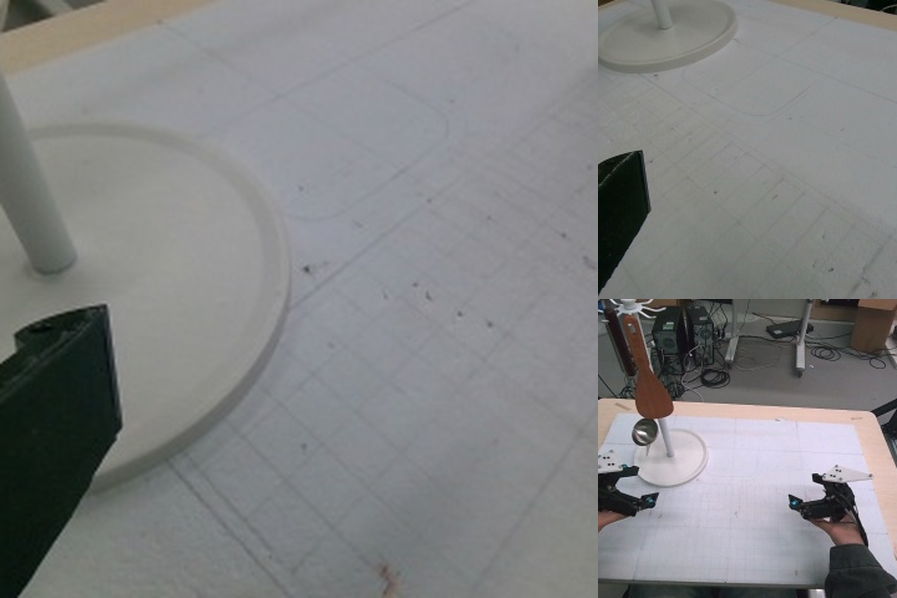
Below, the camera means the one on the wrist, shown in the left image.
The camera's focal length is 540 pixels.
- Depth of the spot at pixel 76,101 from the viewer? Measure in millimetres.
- 337 millimetres, roughly.
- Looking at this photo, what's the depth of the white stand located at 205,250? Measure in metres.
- Roughly 0.252 metres from the viewpoint.
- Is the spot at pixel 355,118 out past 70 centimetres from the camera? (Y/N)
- N
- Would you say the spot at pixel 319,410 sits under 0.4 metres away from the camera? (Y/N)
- Y
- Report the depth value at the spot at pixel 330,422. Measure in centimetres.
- The depth is 21.4 centimetres.
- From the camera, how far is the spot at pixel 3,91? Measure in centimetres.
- 18.4 centimetres from the camera.
